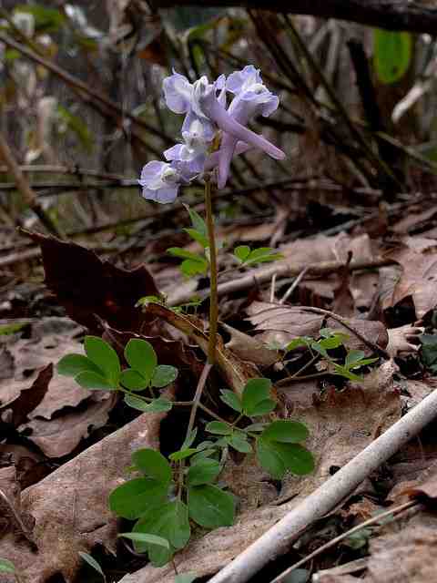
**Question:** Quick check: width of the purple flower cluster seen at column 207, row 128 in cm? Leave out the unit.
**Answer:** 3.8

**Question:** How much jaw opening does the pale purple flower seen at column 244, row 110 require in cm? Leave out the unit.
**Answer:** 1.0

**Question:** Work out how far the purple flower cluster seen at column 207, row 128 is from the camera's viewpoint. In cm, please. Leave out the unit.
**Answer:** 24.6

**Question:** The pale purple flower seen at column 244, row 110 — depth in cm? Leave out the unit.
**Answer:** 25.2

